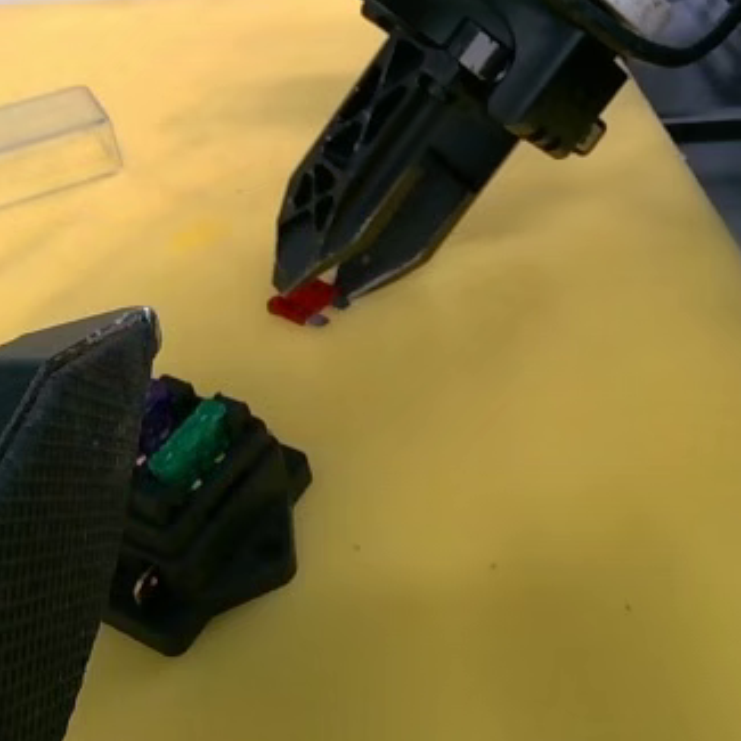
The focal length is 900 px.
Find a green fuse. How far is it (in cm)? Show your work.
Location: (192, 450)
Opposite edges: (162, 480), (225, 417)
Span in the image = √((225 - 162)² + (480 - 417)²) = 89 px
Actual span ≈ 1.5 cm
Depth = focal length × actual span / span in the image = 900 × 1.5 / 89 = 15.2 cm
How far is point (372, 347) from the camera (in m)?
0.222
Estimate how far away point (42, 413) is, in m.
0.070
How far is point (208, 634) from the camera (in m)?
0.166
